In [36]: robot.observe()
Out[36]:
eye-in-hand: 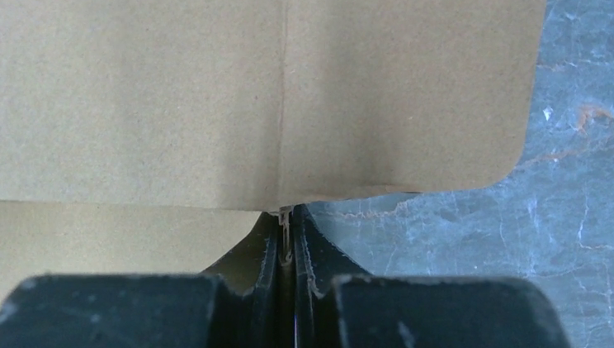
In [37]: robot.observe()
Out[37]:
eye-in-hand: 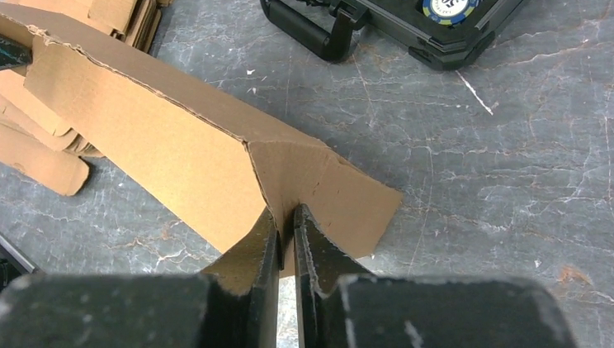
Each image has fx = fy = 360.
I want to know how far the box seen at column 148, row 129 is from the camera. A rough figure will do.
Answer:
19cm
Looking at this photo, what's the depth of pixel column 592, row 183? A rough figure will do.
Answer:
27cm
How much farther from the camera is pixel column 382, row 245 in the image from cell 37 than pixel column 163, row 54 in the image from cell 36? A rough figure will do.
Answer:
17cm
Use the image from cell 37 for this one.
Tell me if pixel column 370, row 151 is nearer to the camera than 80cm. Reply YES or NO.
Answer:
YES
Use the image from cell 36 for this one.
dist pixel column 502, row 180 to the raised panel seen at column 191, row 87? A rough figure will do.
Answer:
15cm
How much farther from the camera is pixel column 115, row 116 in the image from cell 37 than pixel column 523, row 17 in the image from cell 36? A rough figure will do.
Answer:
5cm
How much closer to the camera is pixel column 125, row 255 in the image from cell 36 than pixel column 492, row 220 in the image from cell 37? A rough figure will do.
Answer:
13cm
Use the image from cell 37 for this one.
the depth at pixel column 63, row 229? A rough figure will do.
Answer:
48cm
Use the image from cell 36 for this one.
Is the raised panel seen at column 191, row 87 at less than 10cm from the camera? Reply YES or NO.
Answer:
NO
